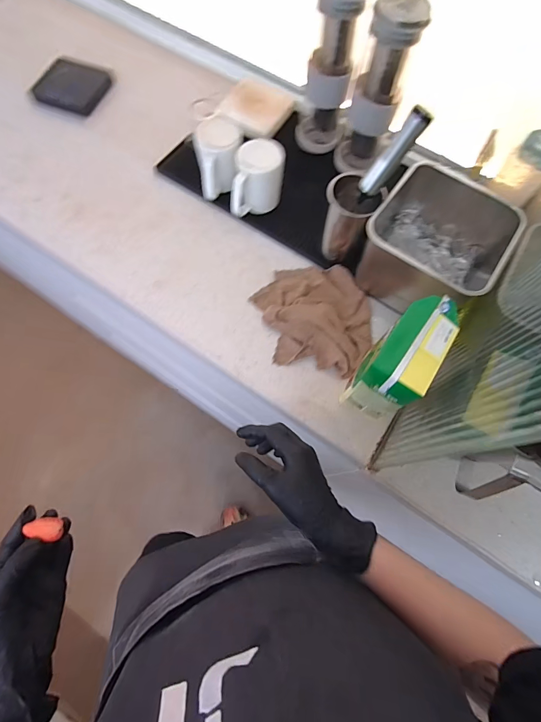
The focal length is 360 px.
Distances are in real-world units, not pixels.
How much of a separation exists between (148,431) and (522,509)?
43.53 inches

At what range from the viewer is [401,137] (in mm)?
455

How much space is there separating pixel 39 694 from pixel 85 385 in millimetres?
1083

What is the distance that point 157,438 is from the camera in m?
1.27

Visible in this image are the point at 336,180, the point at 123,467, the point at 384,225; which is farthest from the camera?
the point at 123,467

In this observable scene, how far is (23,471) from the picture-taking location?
3.747 ft

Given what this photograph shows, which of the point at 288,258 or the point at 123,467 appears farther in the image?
the point at 123,467

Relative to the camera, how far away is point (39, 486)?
114.2cm

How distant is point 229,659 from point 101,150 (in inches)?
31.47

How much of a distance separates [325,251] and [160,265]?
0.28m

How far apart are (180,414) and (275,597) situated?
1.02 metres

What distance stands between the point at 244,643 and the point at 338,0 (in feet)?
2.48

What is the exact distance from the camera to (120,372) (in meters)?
1.31

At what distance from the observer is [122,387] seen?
4.230 ft

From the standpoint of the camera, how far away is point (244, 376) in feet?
1.79

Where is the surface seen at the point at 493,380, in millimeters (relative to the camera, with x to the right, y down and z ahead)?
(255, 22, 408)

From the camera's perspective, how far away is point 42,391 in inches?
48.74

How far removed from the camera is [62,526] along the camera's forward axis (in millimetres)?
366

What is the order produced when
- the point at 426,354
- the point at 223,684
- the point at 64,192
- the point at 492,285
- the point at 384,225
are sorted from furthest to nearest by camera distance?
the point at 64,192, the point at 384,225, the point at 492,285, the point at 426,354, the point at 223,684

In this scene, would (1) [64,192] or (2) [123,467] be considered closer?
(1) [64,192]

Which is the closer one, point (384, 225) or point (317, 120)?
point (384, 225)

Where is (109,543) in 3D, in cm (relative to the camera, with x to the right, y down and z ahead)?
(-50.8, 57.6, 112.7)

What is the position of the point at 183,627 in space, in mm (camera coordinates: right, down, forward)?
(-78, 239, 319)
